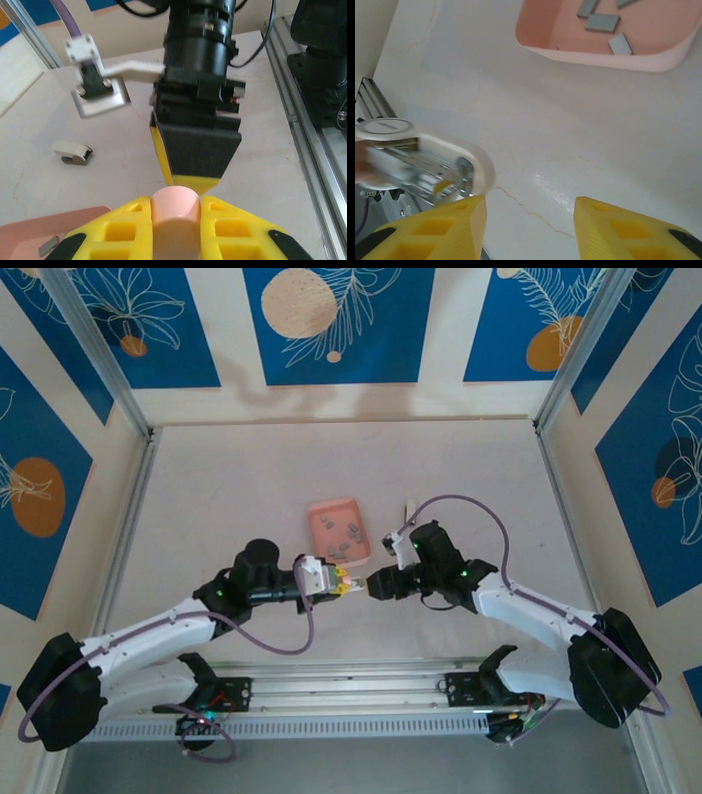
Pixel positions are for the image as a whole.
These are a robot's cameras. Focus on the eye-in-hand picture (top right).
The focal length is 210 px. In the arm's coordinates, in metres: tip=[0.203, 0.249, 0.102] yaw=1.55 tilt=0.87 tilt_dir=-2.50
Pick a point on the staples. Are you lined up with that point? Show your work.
Staples: pixel (602, 21)
Spot straight below the gripper: (598, 190)
Error right in the image ≈ 0.013 m
Error up in the image ≈ 0.137 m
Image right, in the arm's axes = (cos(yaw), sin(yaw)) = (cos(1.55), sin(1.55)) = (0.021, 1.000)
Image up, in the arm's axes = (-sin(yaw), cos(yaw)) = (-1.000, 0.021)
Move = error right · image right + error up · image up = 0.013 · (0.021, 1.000) + 0.137 · (-1.000, 0.021) = (-0.137, 0.016) m
New position = tip + move = (0.203, 0.249) + (-0.137, 0.016) = (0.066, 0.265) m
Length of the move = √((-0.137)² + 0.016²) = 0.138 m
Lined up (within 0.02 m)? 0.138 ≥ 0.02, so no
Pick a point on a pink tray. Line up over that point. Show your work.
Pink tray: pixel (658, 60)
Spot straight below the gripper: (598, 190)
Error right in the image ≈ 0.051 m
Error up in the image ≈ 0.079 m
Image right, in the arm's axes = (cos(yaw), sin(yaw)) = (cos(1.55), sin(1.55)) = (0.021, 1.000)
Image up, in the arm's axes = (-sin(yaw), cos(yaw)) = (-1.000, 0.021)
Move = error right · image right + error up · image up = 0.051 · (0.021, 1.000) + 0.079 · (-1.000, 0.021) = (-0.078, 0.053) m
New position = tip + move = (0.203, 0.249) + (-0.078, 0.053) = (0.125, 0.302) m
Length of the move = √((-0.078)² + 0.053²) = 0.094 m
Lined up before the move (within 0.02 m)? 0.094 ≥ 0.02, so no
